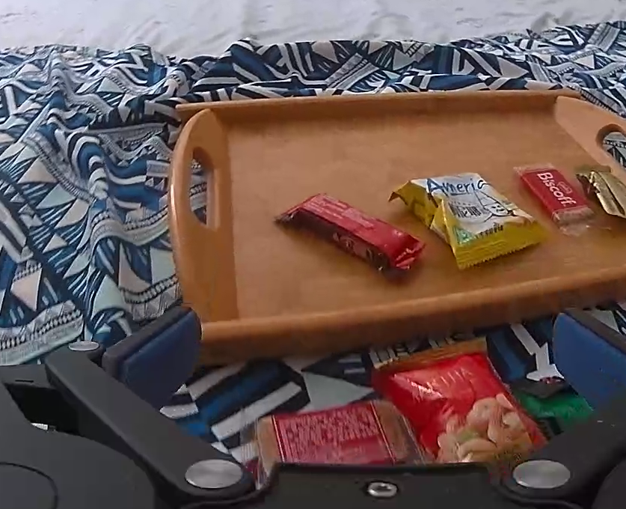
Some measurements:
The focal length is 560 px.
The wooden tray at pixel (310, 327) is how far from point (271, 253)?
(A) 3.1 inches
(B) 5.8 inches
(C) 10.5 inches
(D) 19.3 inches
A

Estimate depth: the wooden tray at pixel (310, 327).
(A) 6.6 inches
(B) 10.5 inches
B

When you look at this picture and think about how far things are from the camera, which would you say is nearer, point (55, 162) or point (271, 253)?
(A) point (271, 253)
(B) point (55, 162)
A

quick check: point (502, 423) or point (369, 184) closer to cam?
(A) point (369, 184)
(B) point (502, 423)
B

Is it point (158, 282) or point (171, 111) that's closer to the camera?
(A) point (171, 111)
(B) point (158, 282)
B

